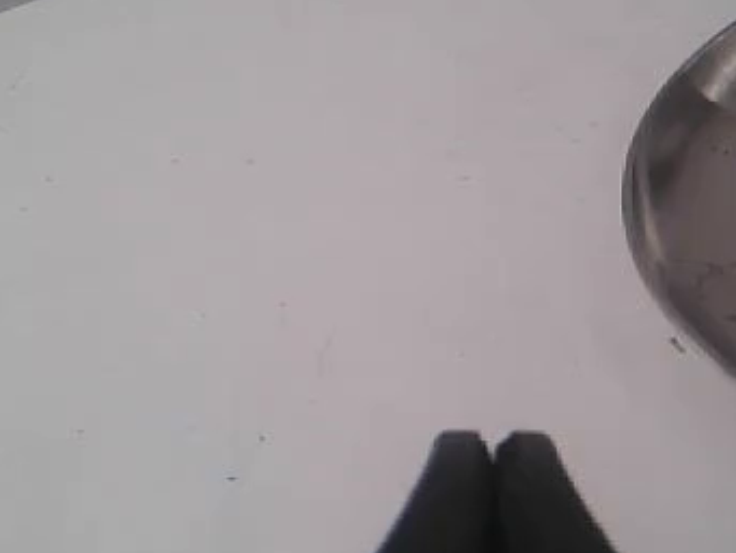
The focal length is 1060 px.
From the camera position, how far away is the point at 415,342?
324 mm

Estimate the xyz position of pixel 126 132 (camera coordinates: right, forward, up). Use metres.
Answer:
(-0.109, 0.498, 0.066)

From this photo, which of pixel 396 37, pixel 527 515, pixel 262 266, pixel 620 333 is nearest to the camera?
pixel 527 515

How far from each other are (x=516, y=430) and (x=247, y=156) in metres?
0.207

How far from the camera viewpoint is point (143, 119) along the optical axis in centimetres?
50.3

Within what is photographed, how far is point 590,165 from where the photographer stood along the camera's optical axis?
0.366 meters

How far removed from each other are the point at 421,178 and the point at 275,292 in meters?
0.071

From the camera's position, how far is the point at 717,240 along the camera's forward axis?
1.012ft

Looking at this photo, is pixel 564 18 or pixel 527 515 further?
pixel 564 18

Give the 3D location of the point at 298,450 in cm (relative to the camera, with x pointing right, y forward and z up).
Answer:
(-1.9, 30.5, -4.9)

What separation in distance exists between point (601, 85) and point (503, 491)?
32.9 cm

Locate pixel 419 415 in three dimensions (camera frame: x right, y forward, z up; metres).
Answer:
(0.015, 0.299, -0.039)

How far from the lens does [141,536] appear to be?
0.984ft

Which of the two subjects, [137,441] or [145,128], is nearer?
[137,441]

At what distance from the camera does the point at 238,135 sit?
46.4 centimetres

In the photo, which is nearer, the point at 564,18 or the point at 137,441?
the point at 137,441

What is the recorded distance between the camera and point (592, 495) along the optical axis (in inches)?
10.23

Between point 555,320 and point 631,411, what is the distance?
4.4 centimetres

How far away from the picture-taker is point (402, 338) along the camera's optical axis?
1.074ft

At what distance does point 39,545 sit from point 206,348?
0.252 ft

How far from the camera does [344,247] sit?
1.228 ft

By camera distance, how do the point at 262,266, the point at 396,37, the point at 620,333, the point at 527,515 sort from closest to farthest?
the point at 527,515
the point at 620,333
the point at 262,266
the point at 396,37

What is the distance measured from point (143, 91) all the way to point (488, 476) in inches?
17.80
